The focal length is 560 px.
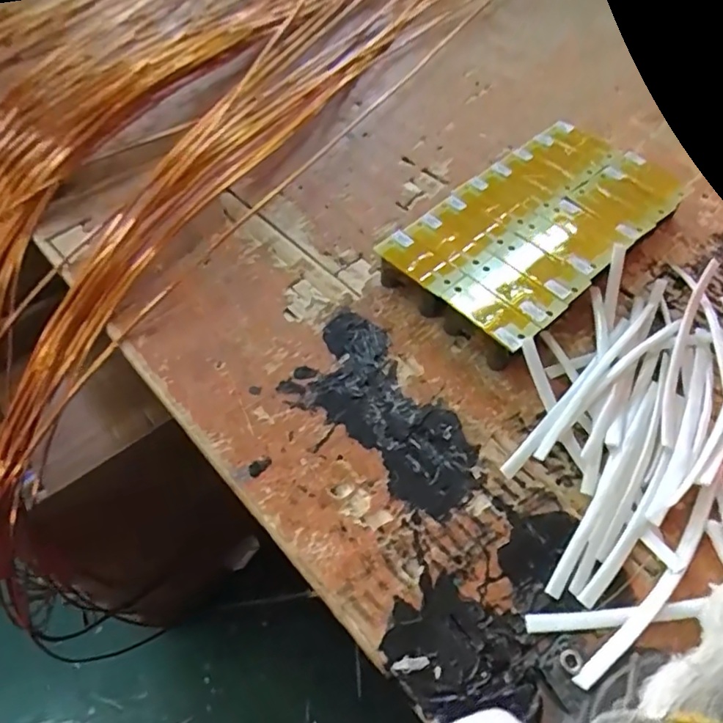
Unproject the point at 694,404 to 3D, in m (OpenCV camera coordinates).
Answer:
(0.236, 0.030, 0.400)

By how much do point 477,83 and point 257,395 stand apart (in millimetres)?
483

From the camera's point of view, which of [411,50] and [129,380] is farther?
[129,380]

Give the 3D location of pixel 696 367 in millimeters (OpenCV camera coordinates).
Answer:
(248, 5, 418)

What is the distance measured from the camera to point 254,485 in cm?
37.7

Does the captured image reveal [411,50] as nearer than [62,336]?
No

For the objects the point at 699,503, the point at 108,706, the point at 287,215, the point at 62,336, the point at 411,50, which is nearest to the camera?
the point at 699,503

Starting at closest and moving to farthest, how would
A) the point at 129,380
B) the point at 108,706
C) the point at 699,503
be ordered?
the point at 699,503
the point at 129,380
the point at 108,706

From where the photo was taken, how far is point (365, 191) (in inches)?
22.03

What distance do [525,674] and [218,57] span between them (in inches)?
27.83

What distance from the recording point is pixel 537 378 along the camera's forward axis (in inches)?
15.58

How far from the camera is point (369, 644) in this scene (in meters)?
0.321

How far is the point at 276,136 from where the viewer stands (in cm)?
59.2

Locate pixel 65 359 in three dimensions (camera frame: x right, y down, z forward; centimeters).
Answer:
(-25.3, -0.2, 48.1)

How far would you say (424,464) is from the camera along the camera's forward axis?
1.252ft

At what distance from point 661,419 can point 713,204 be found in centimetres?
27.6

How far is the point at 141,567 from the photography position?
0.829m

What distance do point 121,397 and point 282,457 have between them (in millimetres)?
529

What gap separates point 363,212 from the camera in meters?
0.533

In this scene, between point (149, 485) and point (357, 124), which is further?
point (149, 485)

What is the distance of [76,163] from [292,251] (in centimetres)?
25.1

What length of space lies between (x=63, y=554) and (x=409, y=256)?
582 mm

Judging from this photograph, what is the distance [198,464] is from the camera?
745 millimetres
